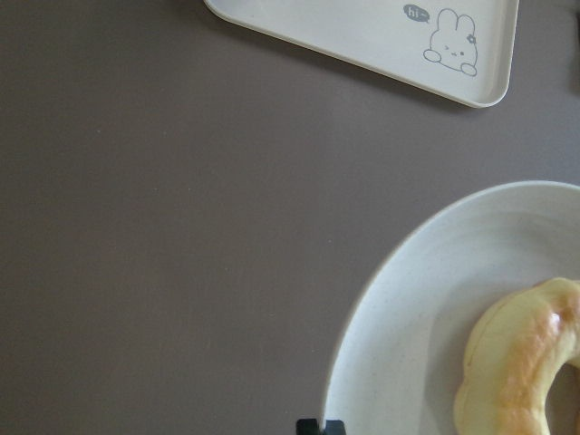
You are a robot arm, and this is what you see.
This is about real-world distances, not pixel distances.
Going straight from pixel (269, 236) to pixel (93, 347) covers 15.3 centimetres.
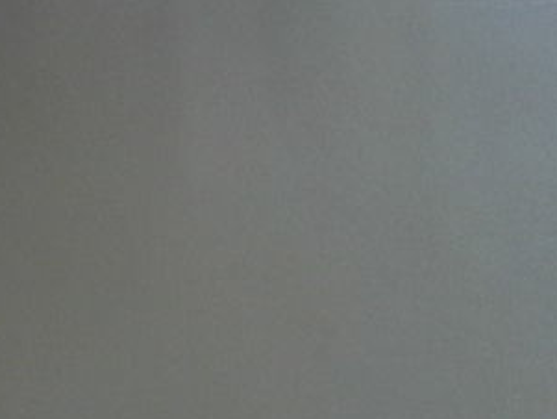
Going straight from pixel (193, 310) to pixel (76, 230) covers 6.1 centimetres.
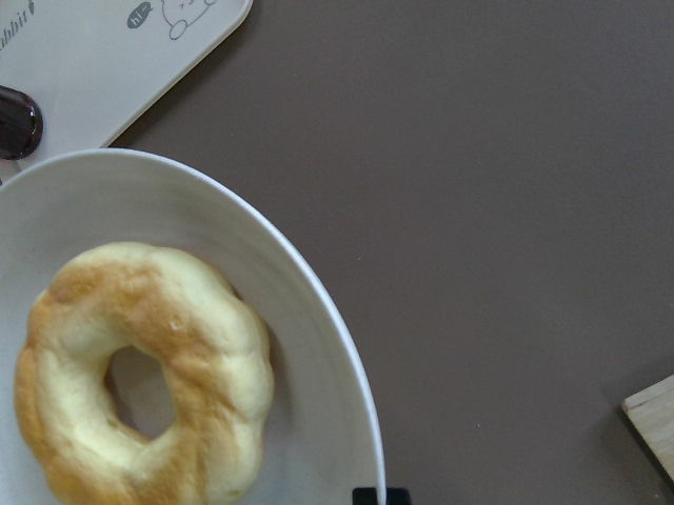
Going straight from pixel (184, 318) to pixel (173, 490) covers 7.5 centimetres.
